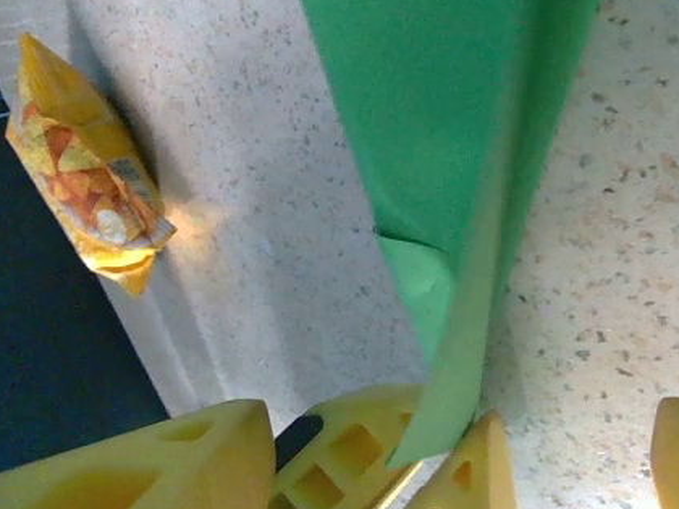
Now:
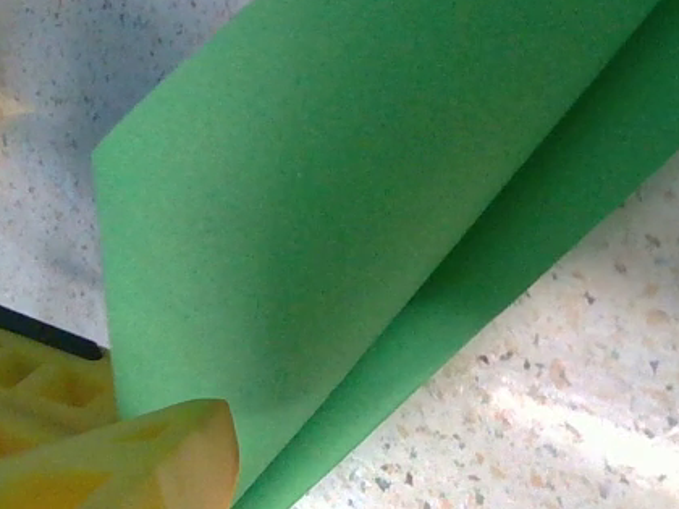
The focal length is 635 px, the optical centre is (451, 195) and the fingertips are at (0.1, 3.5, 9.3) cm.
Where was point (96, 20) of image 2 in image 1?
[234, 101]
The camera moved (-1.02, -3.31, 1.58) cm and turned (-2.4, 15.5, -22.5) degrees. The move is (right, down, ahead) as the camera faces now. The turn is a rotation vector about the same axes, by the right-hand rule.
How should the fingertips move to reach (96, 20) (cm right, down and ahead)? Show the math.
Same point in image 1: (234, 101)
Lens distortion: small
With the camera's turn undone = (234, 101) rotated by (2.4, -15.5, 22.5) degrees = (88, -64)
Disparity in y = -64 - 20 = -84 px
Pixels from centre = -64 - 195 = -259 px
Depth = (focal length * move down - pixels from centre * move ahead) / disparity = (635 * (-3.31) - (-259) * 1.58) / (-84) = (-2101.85 - (-409.22)) / (-84) = -1692.63 / (-84) = 20.2 cm
Right of the camera ~ -11.5 cm
Down from the camera ~ -5.6 cm
From the fingertips = (right, down, depth) - fingertips = (-11.5, -5.6, 20.2) - (0.1, 3.5, 9.3) = (-11.6, -9.1, 10.9) cm
Would the fingertips close on that exact spot? no
